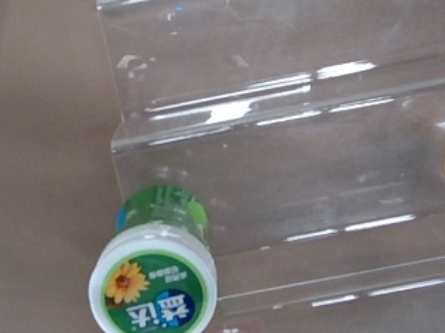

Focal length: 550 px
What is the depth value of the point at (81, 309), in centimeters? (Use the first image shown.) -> 42.0 cm.
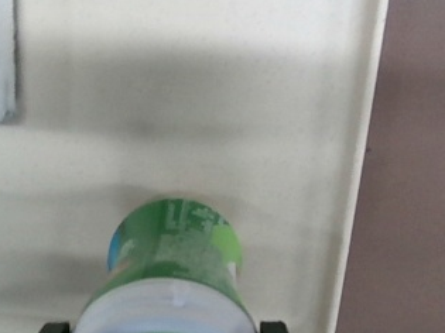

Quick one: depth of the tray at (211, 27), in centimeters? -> 19.9 cm.
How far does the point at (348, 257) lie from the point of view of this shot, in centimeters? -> 23.0 cm.
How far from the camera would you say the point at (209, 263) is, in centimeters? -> 16.6 cm.
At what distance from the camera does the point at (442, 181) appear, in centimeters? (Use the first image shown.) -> 40.6 cm.
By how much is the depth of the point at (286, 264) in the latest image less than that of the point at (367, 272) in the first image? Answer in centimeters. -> 19.5 cm.
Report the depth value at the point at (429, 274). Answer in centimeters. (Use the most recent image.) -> 23.1 cm.
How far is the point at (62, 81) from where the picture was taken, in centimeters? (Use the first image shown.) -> 37.5 cm.
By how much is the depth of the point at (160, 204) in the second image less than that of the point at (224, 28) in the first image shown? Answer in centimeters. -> 16.6 cm.
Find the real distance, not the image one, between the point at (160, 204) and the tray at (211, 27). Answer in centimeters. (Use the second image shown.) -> 6.8 cm.
